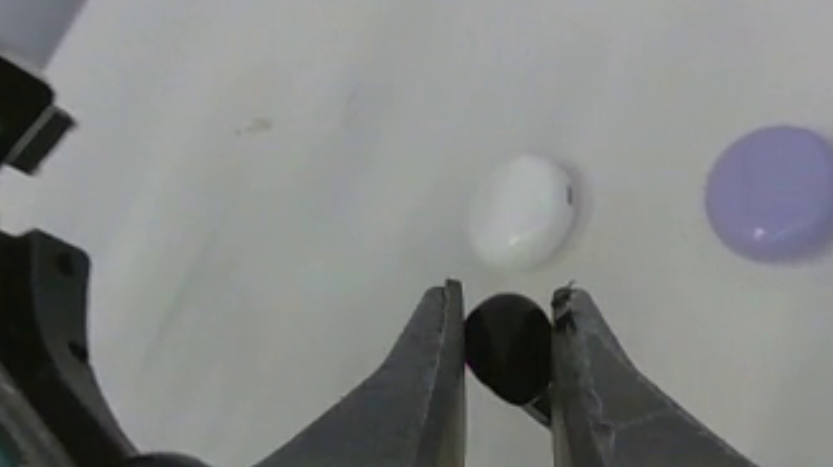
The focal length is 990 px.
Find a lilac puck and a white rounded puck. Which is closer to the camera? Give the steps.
Lilac puck: at (775, 189), depth ≈ 33.3 cm
White rounded puck: at (521, 209), depth ≈ 40.1 cm
Compare the depths: 33.3 < 40.1
Closer: lilac puck
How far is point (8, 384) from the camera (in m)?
0.22
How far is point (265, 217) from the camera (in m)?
0.50
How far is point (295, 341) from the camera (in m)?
0.45
